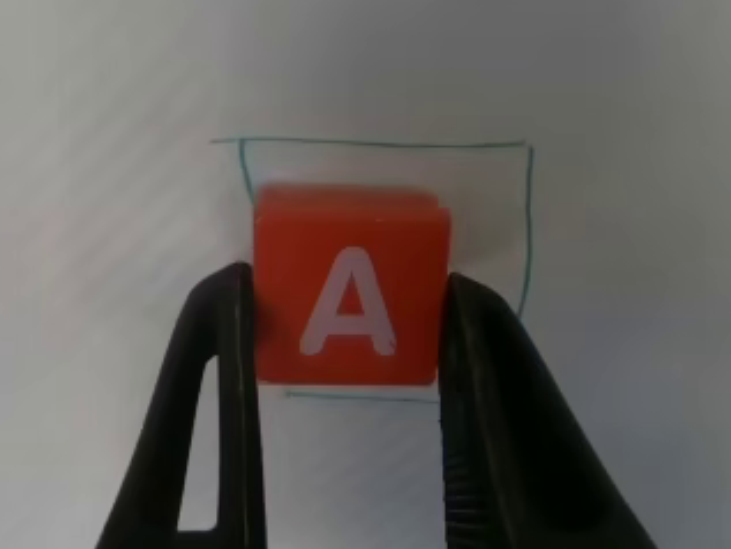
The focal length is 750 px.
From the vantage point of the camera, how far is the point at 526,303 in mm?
138

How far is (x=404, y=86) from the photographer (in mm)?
123

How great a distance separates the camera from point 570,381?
145mm

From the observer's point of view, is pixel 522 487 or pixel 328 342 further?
pixel 328 342

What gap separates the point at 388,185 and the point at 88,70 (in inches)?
2.06

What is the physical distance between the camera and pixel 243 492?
0.277 feet

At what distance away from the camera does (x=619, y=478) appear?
0.153 metres

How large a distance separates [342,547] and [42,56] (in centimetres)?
11.0

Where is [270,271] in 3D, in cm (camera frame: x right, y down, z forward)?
(-1.5, 0.0, 11.7)

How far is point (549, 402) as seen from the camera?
0.317ft

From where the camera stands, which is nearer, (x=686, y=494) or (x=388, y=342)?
(x=388, y=342)

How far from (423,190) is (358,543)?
0.075 meters

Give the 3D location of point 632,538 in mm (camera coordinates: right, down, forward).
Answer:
(28, 28, 80)

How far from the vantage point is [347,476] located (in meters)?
0.148

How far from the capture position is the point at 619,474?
0.502ft

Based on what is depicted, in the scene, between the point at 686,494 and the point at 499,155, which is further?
the point at 686,494

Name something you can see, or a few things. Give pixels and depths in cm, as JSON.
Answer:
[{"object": "green drawn square", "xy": [510, 190], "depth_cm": 13.1}, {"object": "block", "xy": [349, 294], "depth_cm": 11.9}]

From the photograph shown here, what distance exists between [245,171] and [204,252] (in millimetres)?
16
